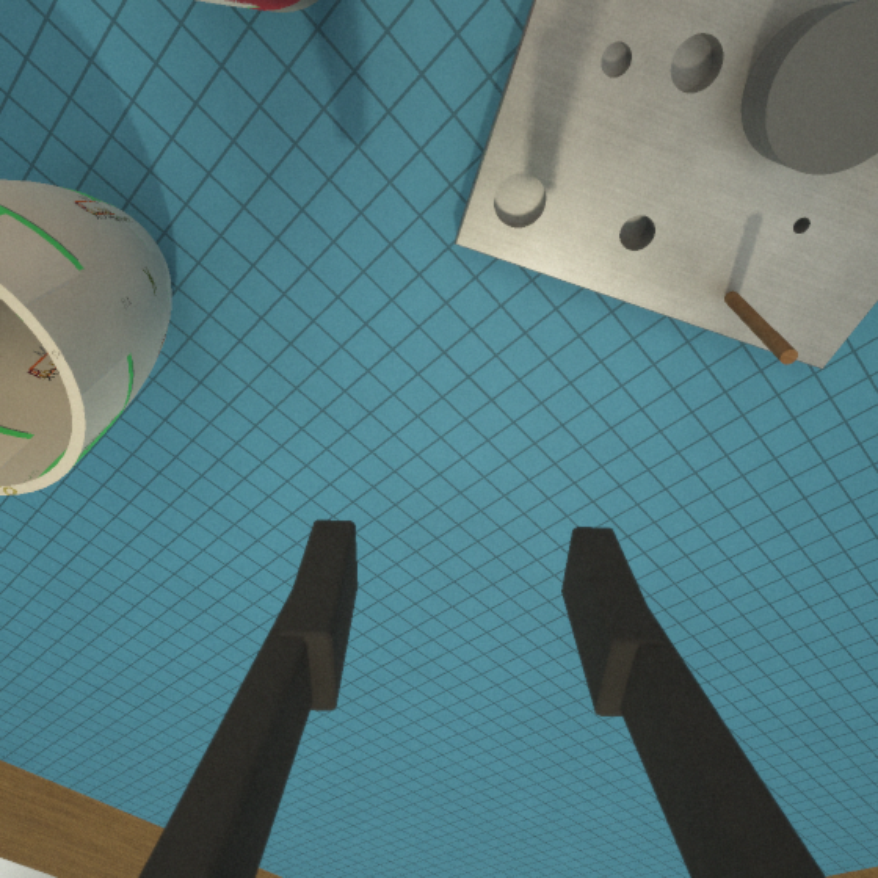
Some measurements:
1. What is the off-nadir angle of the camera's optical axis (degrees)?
35
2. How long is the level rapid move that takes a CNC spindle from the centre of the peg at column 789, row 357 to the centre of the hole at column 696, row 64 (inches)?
2.8
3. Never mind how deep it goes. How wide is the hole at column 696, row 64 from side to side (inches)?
0.5
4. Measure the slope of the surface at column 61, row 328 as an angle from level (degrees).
90
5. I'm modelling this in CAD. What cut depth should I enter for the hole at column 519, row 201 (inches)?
0.2
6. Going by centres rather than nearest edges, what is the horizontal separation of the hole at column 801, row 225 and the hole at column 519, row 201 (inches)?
3.5
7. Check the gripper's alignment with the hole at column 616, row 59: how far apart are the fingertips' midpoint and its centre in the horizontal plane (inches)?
3.7
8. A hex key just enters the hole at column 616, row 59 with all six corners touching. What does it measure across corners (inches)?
0.3
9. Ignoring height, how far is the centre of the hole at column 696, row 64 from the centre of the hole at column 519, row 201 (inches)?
2.3
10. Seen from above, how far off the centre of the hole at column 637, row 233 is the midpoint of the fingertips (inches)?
2.6
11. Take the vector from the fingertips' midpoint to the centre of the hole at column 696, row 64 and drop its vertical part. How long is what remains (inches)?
4.1
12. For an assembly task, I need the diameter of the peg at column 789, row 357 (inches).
0.2
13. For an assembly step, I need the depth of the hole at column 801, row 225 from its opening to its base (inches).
0.2
